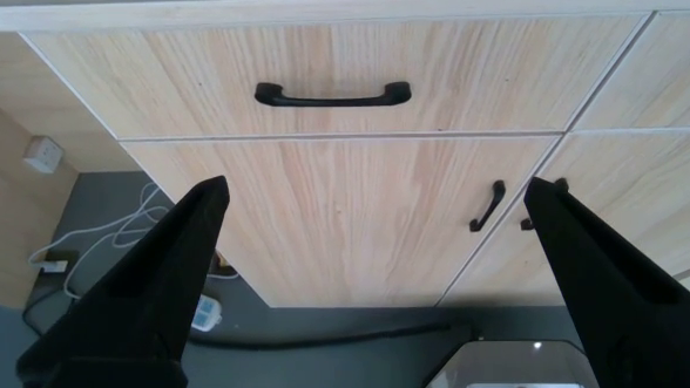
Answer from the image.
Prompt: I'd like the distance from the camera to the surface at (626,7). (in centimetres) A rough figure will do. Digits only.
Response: 26

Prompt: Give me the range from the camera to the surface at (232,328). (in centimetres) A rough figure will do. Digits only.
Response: 101

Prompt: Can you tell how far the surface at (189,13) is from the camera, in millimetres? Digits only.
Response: 267

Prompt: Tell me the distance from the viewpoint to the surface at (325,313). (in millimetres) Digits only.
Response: 1018

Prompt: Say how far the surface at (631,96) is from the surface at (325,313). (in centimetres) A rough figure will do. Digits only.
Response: 84

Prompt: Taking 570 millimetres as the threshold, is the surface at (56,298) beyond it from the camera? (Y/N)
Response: Y

